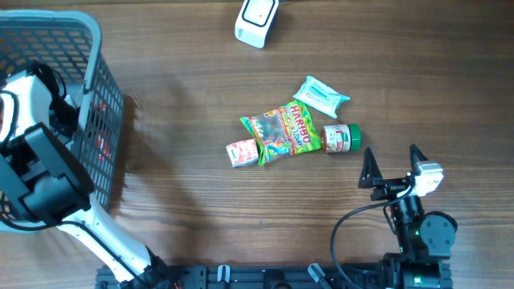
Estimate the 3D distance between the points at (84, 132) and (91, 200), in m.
0.298
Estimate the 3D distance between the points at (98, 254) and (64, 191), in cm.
14.7
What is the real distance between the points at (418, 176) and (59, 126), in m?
0.739
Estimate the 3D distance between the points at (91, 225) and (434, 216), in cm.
54.5
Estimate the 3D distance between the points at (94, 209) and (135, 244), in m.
0.148
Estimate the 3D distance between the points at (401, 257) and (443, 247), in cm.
8.9
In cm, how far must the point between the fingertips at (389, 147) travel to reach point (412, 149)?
4.8
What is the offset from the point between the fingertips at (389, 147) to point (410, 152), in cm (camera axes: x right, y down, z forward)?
4.7, 1.2, 1.1
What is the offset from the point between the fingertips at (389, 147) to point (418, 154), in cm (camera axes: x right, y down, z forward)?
5.2, 1.4, -1.2
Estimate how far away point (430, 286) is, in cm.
62.0
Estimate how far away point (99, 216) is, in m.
0.578
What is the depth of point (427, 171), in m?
0.705
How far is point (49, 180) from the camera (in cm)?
51.6
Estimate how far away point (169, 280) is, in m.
0.728
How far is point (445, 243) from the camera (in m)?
0.577
